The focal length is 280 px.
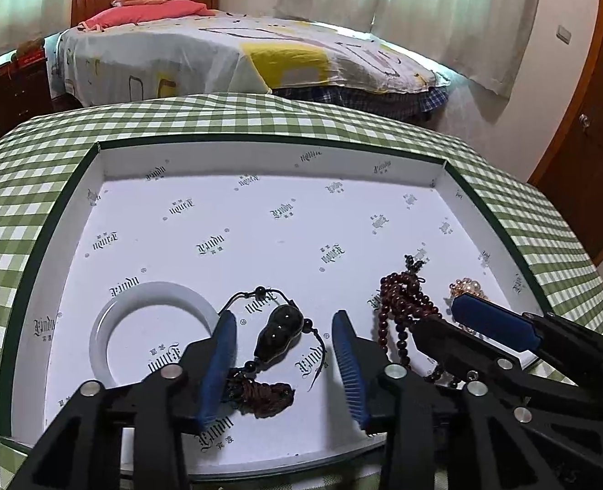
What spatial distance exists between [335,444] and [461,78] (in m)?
1.776

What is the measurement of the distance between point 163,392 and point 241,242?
11.9 centimetres

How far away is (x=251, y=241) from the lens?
17.6 centimetres

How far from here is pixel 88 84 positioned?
2.608ft

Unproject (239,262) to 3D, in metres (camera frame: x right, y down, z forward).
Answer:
(-0.036, 0.010, 0.163)

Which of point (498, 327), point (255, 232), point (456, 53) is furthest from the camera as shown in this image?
point (456, 53)

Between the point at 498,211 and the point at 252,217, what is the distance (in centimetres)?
31.6

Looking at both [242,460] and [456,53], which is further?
[456,53]

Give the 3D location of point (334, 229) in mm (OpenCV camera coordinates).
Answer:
(24, -11, 200)

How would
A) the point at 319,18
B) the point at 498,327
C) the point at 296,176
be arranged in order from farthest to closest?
the point at 319,18 > the point at 296,176 > the point at 498,327

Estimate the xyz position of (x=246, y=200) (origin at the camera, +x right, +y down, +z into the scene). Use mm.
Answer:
(-40, -33, 201)

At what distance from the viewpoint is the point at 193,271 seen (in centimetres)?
15.2

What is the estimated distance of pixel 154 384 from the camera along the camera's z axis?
6.6 centimetres

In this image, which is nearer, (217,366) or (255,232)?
(217,366)

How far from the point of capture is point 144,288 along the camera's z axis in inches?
5.10

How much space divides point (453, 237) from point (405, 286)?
4.26 inches

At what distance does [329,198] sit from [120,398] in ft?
0.645

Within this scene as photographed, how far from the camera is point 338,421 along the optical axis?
0.369 feet

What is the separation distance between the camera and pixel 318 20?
1.423 m

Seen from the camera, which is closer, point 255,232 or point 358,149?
point 255,232

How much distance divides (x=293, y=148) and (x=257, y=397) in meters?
0.183

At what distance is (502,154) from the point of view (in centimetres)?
127.7

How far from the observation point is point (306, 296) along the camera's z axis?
15.7cm
